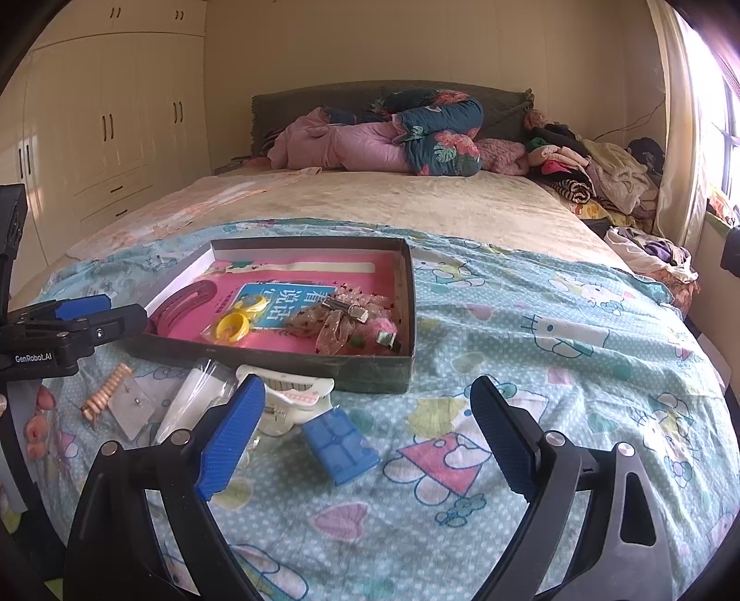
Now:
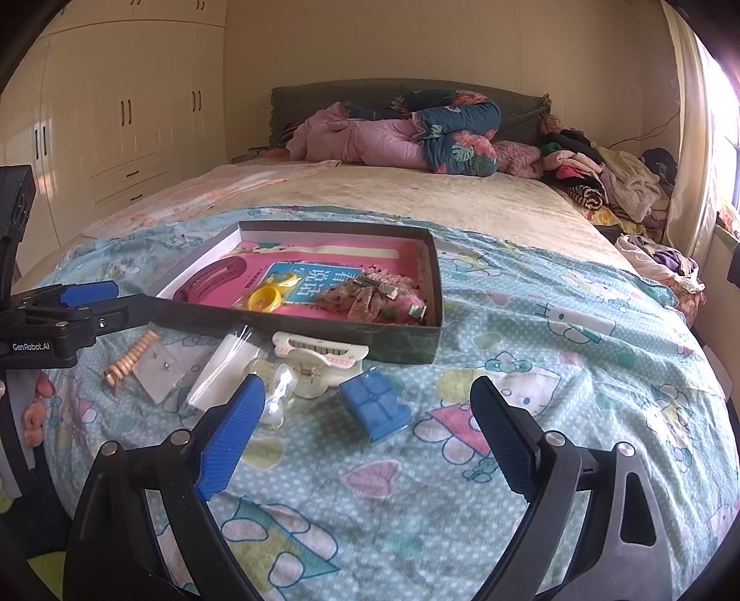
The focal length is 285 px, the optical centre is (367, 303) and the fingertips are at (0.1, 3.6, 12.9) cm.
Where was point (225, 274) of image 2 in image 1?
[196, 299]
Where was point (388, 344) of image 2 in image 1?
[356, 375]
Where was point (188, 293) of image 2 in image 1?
[157, 323]
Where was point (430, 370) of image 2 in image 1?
[402, 402]
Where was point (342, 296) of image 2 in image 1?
[311, 320]
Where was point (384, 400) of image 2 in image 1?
[348, 443]
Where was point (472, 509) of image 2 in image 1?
[447, 552]
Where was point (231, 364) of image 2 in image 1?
[196, 401]
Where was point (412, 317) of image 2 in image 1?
[381, 345]
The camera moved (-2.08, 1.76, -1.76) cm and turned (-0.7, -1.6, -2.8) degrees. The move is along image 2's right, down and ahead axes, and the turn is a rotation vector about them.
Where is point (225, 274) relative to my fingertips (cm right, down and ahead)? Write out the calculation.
Same point in image 1: (196, 299)
Lens distortion: too large to triangulate
Depth ≈ 31.9 cm
Right of the camera ≈ -17.4 cm
Down from the camera ≈ -3.6 cm
From the fingertips = (right, down, depth) - fingertips = (-17.4, -3.6, 31.9) - (0.1, 3.6, 12.9) = (-17.5, -7.2, 19.0) cm
Is that point where the fingertips would close? no
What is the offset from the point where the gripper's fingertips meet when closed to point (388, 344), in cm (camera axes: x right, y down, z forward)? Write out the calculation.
Same point in image 1: (356, 375)
Lens distortion: small
Without the rotation = (356, 375) rotated by (0.7, 1.6, 2.8) degrees = (361, 371)
Parallax in x = 361 - 388 = -27 px
Pixels from centre = 361 - 367 = -6 px
Depth = (focal length * move right - pixels from centre * move ahead) / parallax = (285 * (-2.08) - (-6) * (-1.76)) / (-27) = (-592.8 - 10.56) / (-27) = -603.36 / (-27) = 22.3 cm
Right of the camera = (x - centre x) * depth / focal length = (388 - 367) * 22.3 / 285 = 1.6 cm
Down from the camera = (y - centre y) * depth / focal length = (344 - 303) * 22.3 / 285 = 3.2 cm
From the fingertips = (right, down, depth) - fingertips = (1.6, 3.2, 22.3) - (0.1, 3.6, 12.9) = (1.5, -0.4, 9.4) cm
Is that point where the fingertips would close? no
